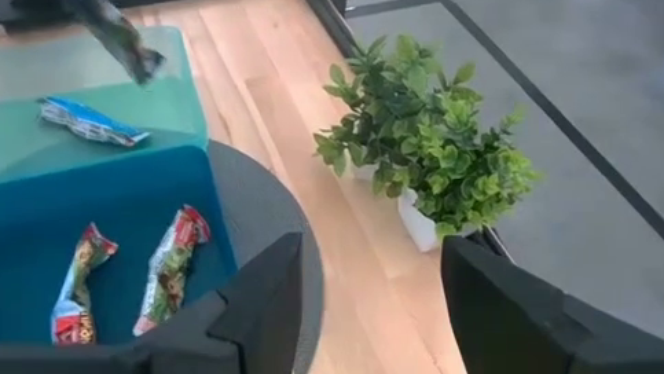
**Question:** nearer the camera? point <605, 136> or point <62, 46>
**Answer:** point <62, 46>

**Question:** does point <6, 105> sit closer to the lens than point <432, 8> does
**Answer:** yes

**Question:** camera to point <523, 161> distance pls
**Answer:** 0.36m

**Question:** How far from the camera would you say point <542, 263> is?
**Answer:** 1.48m

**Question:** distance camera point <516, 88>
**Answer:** 1.97m

